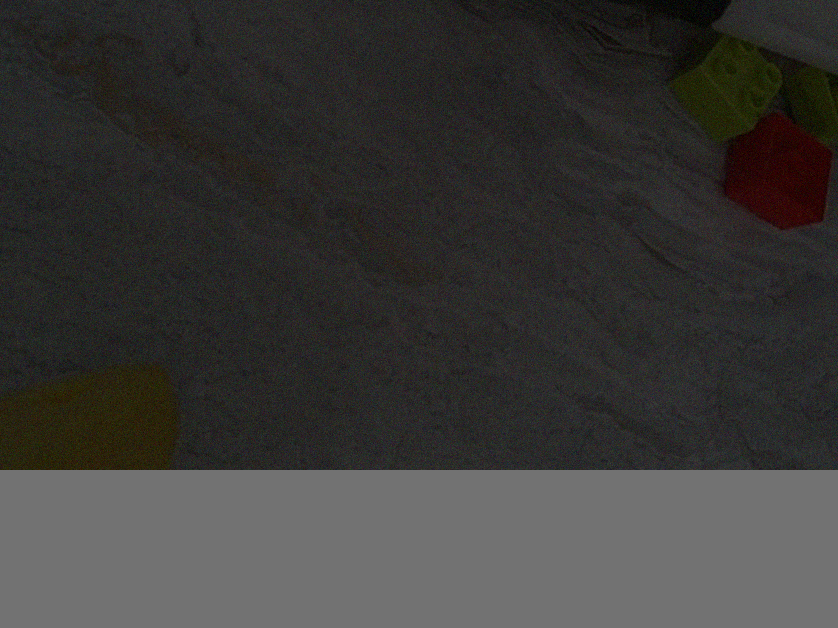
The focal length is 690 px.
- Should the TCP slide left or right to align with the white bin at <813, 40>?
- Right
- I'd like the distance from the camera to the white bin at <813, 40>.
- 262mm
